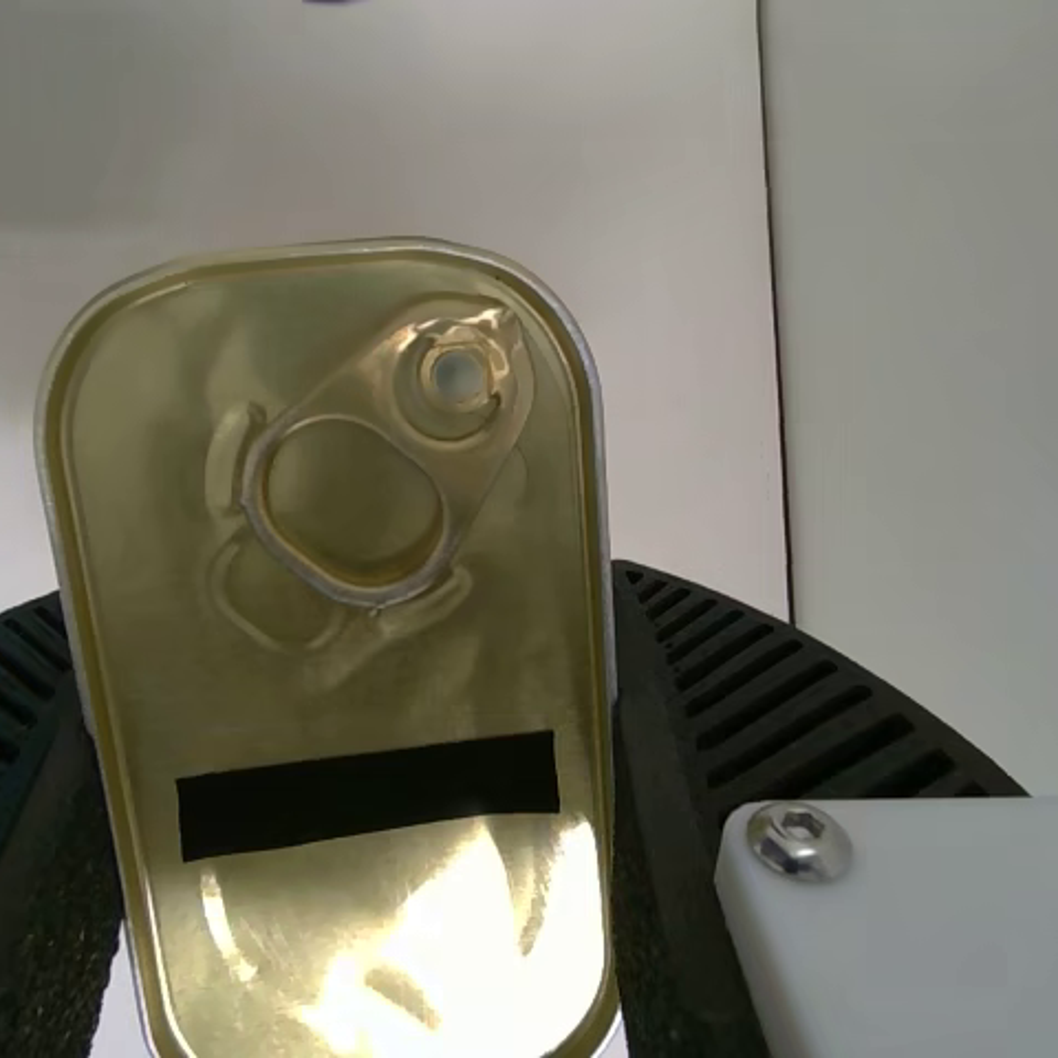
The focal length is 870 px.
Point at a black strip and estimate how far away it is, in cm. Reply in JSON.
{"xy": [303, 803], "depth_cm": 8.7}
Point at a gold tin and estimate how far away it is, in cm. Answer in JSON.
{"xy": [322, 472], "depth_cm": 8.3}
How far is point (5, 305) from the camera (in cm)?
17.5
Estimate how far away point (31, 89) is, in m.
0.172
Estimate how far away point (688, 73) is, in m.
0.207
